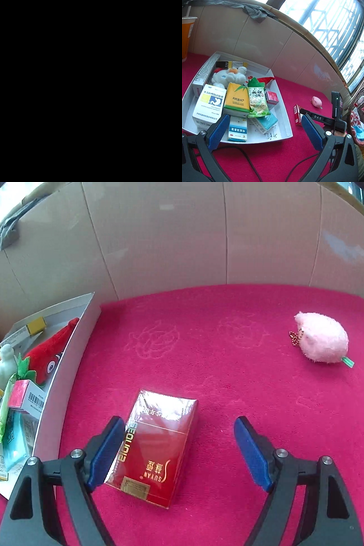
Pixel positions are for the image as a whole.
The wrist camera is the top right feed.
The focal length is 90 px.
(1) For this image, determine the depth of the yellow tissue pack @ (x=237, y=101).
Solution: 15.9 centimeters
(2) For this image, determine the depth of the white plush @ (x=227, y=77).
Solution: 19.4 centimeters
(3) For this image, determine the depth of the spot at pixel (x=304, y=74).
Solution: 52.2 centimeters
